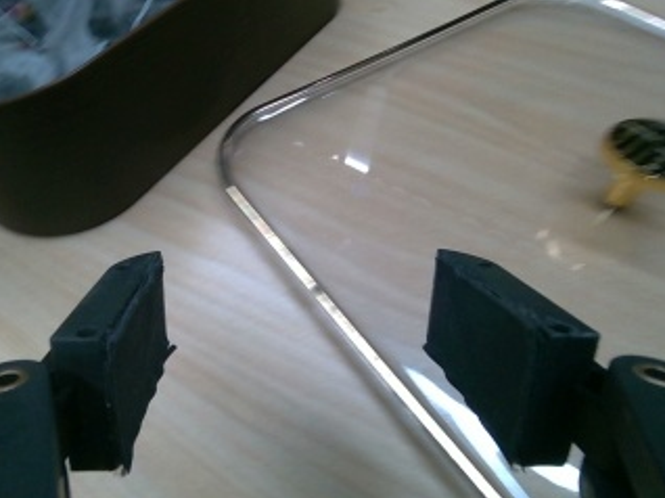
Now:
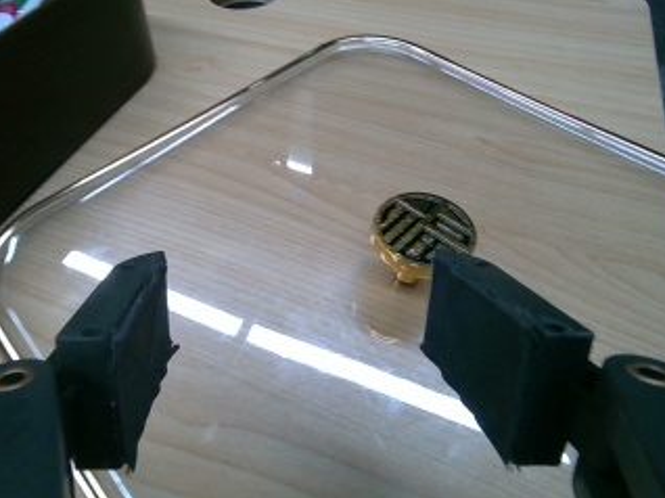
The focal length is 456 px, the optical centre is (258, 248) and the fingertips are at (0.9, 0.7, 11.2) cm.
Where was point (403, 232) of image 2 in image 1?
[636, 150]
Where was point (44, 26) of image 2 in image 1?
out of view
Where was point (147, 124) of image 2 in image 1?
[341, 53]
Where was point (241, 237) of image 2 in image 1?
[446, 154]
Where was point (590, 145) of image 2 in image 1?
out of view
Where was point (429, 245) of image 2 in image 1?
[663, 164]
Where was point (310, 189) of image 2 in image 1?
[508, 121]
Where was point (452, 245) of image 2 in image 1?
out of view
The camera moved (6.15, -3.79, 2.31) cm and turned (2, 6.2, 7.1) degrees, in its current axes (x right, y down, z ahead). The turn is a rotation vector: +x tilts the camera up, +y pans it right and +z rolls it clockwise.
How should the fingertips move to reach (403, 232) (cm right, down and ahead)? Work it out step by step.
Match in image 1: (636, 150)
Lens distortion: small
With the camera's turn undone = (636, 150) rotated by (-2, -6.2, -7.1) degrees = (545, 134)
Shift in x = 545 - 403 = 142 px
Pixels from centre = 545 - 258 = 287 px
Depth = (focal length × move right - pixels from centre × move ahead) / shift = (456 × 6.15 - 287 × 2.31) / 142 = (2804.4 - 662.97) / 142 = 2141.43 / 142 = 15.1 cm
Right of the camera = (x - centre x) × depth / focal length = (403 - 258) × 15.1 / 456 = 4.8 cm
Down from the camera = (y - centre y) × depth / focal length = (232 - 248) × 15.1 / 456 = -0.5 cm
From the fingertips = (right, down, depth) - fingertips = (4.8, -0.5, 15.1) - (0.9, 0.7, 11.2) = (3.9, -1.2, 3.9) cm
Is that point where the fingertips would close? no
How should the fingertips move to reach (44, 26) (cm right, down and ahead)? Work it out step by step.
Match in image 1: out of view, so can't triangulate
Depth ≈ 18.0 cm
Right of the camera = (x - centre x) × depth / focal length = (44 - 258) × 18.0 / 456 = -8.4 cm
Down from the camera = (y - centre y) × depth / focal length = (26 - 248) × 18.0 / 456 = -8.8 cm
From the fingertips = (right, down, depth) - fingertips = (-8.4, -8.8, 18.0) - (0.9, 0.7, 11.2) = (-9.3, -9.5, 6.8) cm
Is that point where the fingertips would close? no
